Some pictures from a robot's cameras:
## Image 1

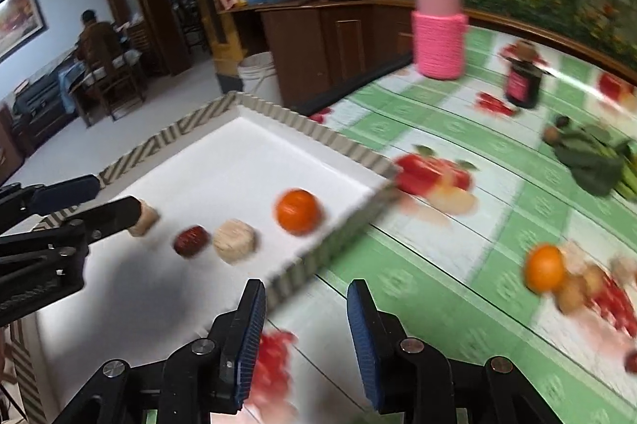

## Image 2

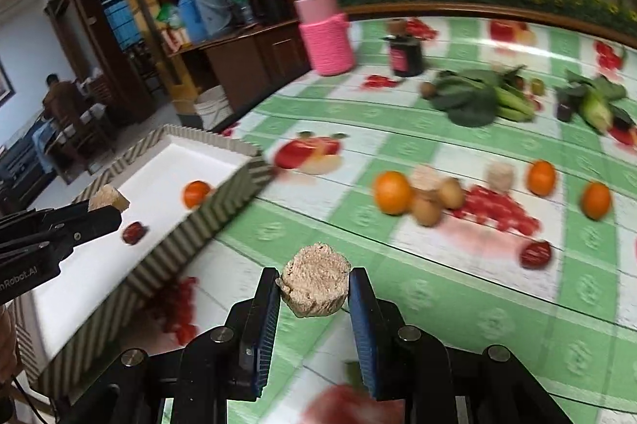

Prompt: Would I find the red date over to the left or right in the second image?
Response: right

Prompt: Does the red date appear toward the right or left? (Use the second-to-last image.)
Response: left

